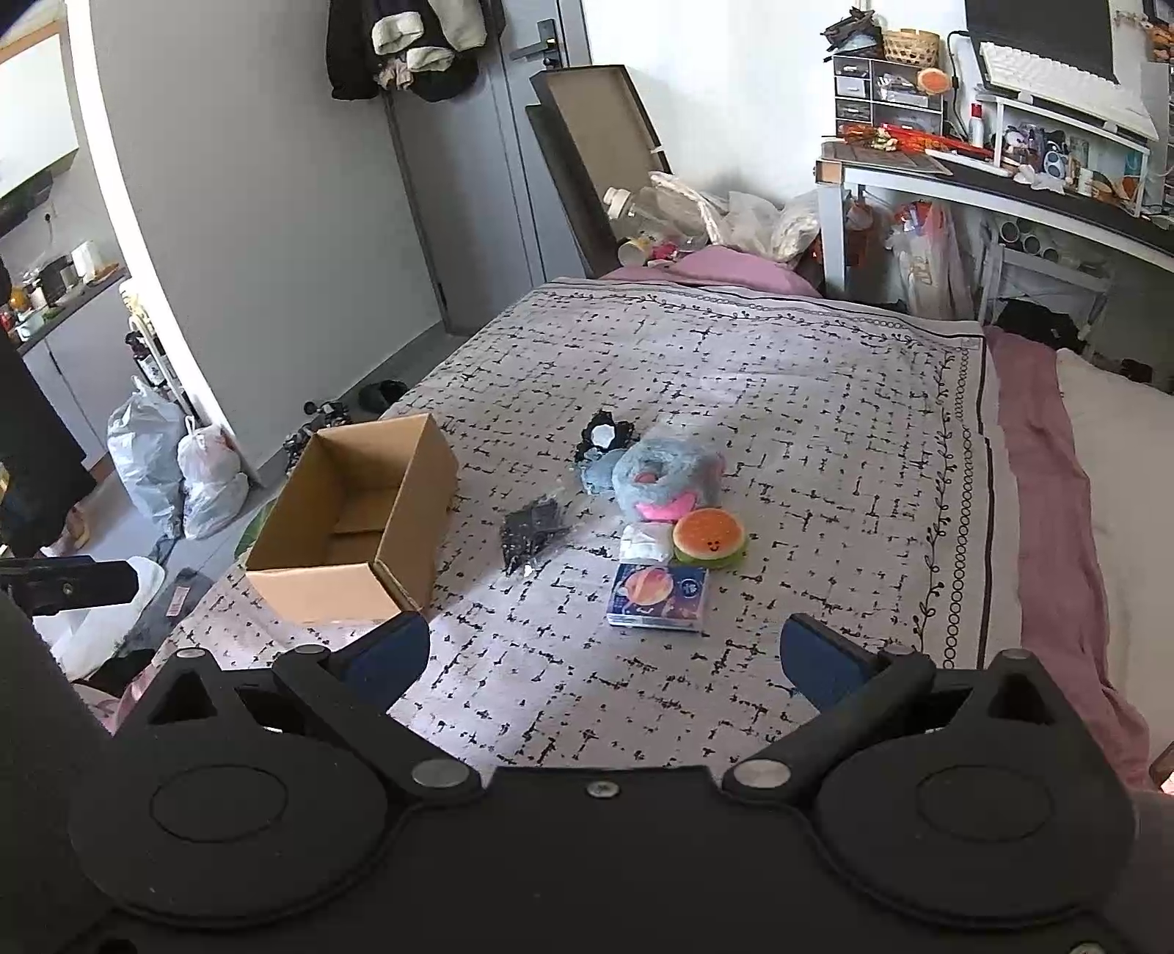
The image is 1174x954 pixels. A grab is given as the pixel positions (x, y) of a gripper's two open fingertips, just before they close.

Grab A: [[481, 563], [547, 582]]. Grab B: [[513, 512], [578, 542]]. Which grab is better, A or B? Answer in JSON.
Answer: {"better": "B", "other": "slips"}

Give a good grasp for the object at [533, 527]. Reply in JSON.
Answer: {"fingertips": [[497, 536], [565, 550]]}

